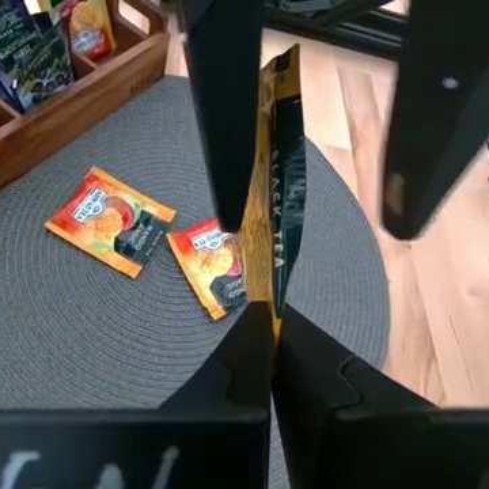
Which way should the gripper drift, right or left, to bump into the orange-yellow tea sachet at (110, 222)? Left.
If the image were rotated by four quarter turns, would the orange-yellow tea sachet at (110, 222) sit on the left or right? Left.
